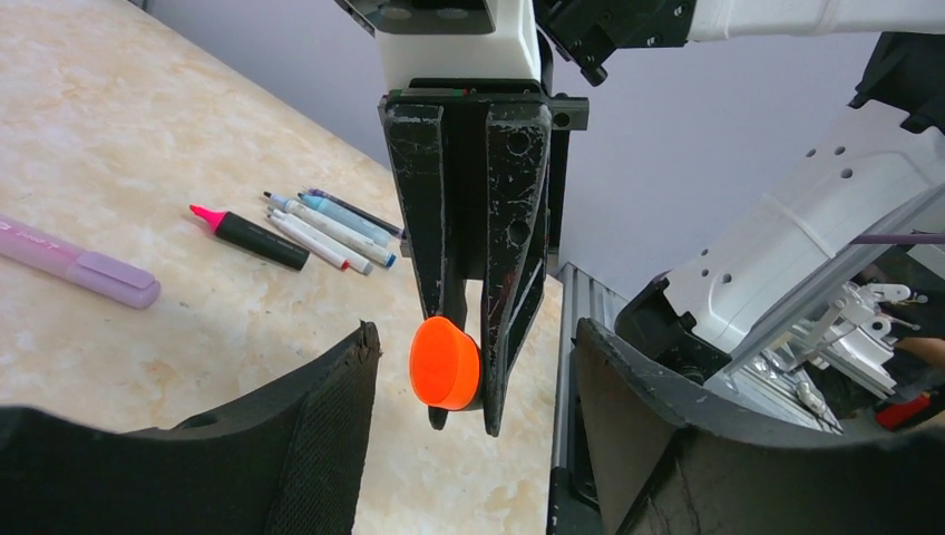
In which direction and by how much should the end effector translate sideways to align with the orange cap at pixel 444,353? Maybe 1.1 cm left.
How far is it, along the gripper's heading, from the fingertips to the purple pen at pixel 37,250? Close to 11.1 cm.
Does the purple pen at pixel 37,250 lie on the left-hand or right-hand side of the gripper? Left!
